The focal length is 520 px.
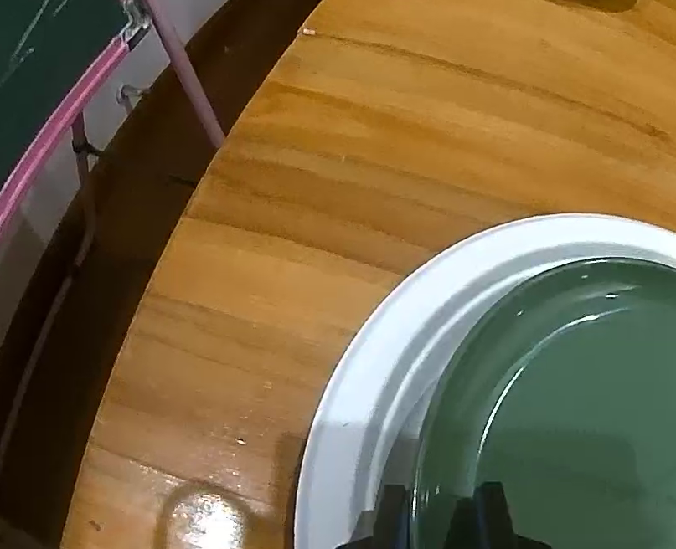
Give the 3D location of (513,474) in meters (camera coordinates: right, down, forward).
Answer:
(0.048, 0.055, 0.128)

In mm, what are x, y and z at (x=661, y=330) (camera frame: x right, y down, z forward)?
(109, 15, 149)

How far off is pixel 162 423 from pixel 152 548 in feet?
0.130

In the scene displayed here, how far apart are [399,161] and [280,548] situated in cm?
15.1

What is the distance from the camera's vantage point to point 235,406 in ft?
0.517

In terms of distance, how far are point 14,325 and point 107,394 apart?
0.811 metres

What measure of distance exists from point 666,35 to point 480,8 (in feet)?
0.502

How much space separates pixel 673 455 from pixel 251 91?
3.949 feet

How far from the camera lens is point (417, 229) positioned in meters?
0.191

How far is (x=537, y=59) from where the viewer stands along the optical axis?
0.253 metres

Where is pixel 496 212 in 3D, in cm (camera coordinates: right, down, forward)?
(6.2, -2.6, 19.7)

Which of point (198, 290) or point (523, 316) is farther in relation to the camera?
point (198, 290)

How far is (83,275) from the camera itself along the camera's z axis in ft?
3.031

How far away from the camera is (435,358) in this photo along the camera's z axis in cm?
14.9

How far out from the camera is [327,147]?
210mm

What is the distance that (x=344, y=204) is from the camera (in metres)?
0.196

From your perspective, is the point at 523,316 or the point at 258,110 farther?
the point at 258,110

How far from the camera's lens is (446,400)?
0.418ft

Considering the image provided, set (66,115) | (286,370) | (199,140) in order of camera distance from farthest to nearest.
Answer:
(199,140) → (66,115) → (286,370)

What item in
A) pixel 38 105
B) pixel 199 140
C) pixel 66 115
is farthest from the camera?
pixel 199 140

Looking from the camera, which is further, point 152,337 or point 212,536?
point 152,337

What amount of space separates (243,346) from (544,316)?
9.6 centimetres

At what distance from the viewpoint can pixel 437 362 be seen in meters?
0.148
